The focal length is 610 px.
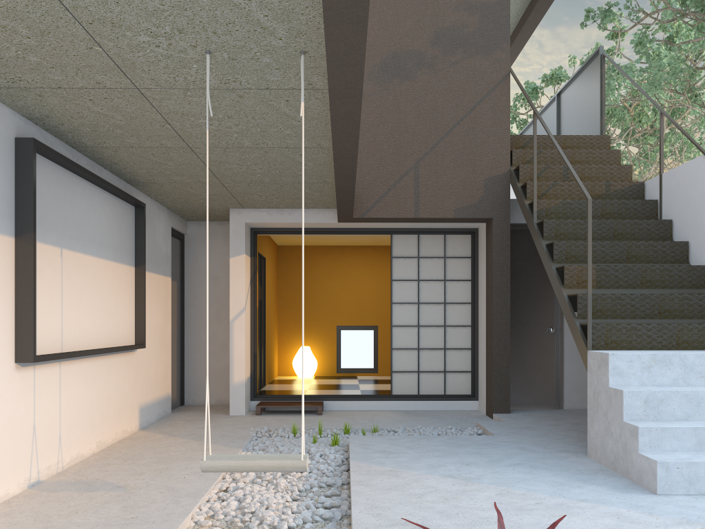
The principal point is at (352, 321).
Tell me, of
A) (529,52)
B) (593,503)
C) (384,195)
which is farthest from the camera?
(529,52)

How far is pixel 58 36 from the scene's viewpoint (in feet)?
8.37

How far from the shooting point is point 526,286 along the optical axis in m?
6.57

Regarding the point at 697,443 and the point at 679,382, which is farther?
the point at 679,382

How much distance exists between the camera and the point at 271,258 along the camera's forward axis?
876 cm

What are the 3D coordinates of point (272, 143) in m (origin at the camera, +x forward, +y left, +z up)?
(4.08, 0.53, 1.20)

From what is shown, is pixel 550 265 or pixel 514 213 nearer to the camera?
pixel 550 265

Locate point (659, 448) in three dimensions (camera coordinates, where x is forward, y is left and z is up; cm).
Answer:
(346, -175, -72)

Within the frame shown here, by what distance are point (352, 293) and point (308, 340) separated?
1.02 metres

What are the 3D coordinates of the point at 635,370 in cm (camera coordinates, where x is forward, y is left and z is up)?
(386, -179, -31)

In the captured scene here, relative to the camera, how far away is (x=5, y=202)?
3.36 m

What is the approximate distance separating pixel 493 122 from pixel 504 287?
65.9 inches

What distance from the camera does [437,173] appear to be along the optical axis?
20.1 feet

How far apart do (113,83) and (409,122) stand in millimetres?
3656

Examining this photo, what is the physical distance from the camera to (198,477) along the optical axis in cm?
386

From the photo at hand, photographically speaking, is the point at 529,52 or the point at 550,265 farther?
the point at 529,52

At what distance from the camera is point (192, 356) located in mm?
7234

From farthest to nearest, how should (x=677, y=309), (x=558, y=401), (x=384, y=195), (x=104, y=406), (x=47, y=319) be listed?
(x=558, y=401)
(x=384, y=195)
(x=104, y=406)
(x=677, y=309)
(x=47, y=319)

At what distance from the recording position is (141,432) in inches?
213

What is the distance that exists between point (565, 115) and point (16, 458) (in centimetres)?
720

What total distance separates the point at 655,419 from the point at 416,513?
1710 mm

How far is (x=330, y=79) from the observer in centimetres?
264

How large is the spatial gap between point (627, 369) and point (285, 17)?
2902 millimetres
